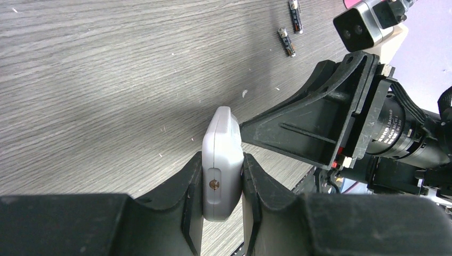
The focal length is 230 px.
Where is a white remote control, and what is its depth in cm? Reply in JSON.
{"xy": [222, 141], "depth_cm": 11.3}
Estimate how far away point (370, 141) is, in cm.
20.7
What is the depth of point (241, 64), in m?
0.25
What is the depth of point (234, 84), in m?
0.25
